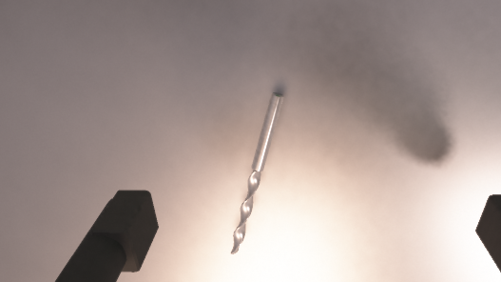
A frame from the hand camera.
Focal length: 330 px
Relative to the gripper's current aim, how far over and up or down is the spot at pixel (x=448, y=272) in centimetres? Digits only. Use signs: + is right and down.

[5, 4]

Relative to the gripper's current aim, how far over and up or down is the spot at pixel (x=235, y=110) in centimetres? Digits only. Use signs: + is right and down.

[-3, -1]

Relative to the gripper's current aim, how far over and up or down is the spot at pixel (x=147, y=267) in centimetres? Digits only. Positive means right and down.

[-7, 6]

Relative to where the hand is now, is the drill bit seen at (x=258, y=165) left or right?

left

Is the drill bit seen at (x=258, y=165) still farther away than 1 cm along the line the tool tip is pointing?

Yes

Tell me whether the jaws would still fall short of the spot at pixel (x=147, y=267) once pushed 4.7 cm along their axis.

No

